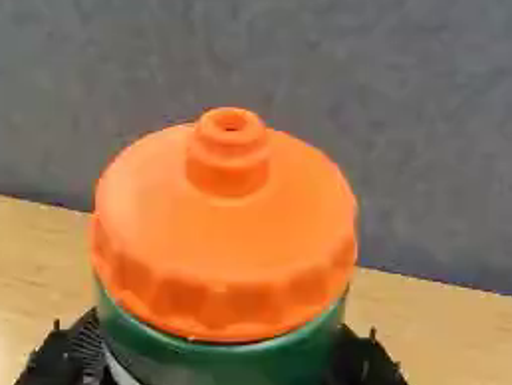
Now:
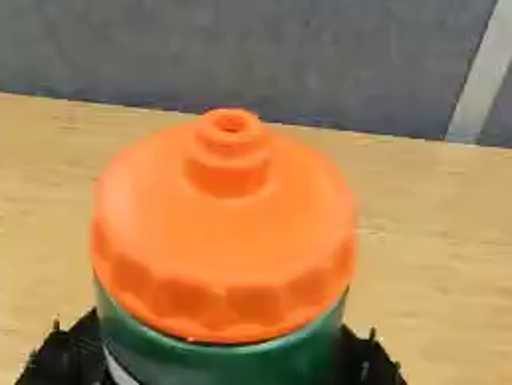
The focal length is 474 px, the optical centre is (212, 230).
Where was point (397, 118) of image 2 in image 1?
[491, 269]
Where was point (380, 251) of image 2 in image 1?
out of view
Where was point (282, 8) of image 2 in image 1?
[374, 158]
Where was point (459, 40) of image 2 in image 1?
out of view
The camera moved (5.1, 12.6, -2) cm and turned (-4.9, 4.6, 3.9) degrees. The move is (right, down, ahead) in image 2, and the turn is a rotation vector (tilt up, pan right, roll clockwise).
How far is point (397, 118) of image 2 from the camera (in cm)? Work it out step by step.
In image 1: (491, 269)
Lens distortion: small
Corrected for the turn = (491, 269) rotated by (4.9, -4.6, -3.9) degrees = (442, 211)
Parallax in y = 211 − 118 = 93 px
Pixels from centre = 211 − 230 = -19 px
Depth = (focal length × move down − pixels from centre × move ahead) ÷ parallax = (474 × 12.6 − (-19) × (-2)) ÷ 93 = (5972.4 − 38) ÷ 93 = 5934.4 ÷ 93 = 63.8 cm
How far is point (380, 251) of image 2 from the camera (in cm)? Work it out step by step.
In image 1: out of view, so can't triangulate
Estimated depth ≈ 45.1 cm
